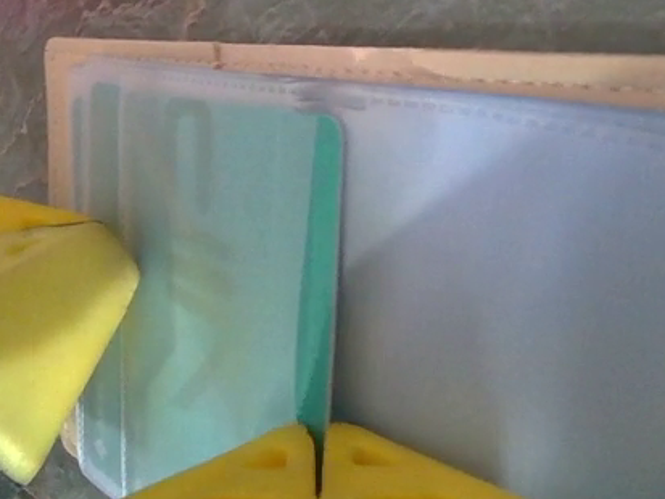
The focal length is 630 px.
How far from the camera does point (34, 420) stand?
10.0cm

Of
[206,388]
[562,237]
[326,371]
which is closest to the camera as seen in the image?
[562,237]

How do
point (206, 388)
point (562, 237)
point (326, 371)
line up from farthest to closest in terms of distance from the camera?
point (206, 388) > point (326, 371) > point (562, 237)

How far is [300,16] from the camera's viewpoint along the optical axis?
95 mm

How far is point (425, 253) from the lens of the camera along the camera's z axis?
0.08m

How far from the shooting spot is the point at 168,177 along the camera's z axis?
0.390ft

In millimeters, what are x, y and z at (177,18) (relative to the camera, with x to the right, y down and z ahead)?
(-29, -44, 117)

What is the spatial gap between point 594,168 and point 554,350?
21 mm

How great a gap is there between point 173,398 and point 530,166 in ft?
0.29

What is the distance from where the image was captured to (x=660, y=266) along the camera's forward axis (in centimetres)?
6.2

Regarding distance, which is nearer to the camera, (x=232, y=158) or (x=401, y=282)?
(x=401, y=282)

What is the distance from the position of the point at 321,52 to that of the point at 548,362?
5.4 centimetres

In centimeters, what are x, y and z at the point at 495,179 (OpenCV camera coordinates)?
(1.9, -0.8, 7.2)

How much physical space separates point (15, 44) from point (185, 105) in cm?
9.0

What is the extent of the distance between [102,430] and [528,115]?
128 millimetres

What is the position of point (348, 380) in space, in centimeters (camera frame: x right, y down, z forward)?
(0.2, 1.9, 9.2)

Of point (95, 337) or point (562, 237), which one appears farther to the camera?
point (95, 337)

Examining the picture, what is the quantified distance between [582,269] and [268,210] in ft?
0.16

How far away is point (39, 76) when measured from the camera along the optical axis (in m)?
0.16

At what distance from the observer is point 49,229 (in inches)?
4.24

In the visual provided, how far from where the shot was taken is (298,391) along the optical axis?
97mm

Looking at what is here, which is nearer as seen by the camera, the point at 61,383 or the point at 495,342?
the point at 495,342

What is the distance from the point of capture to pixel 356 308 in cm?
8.9
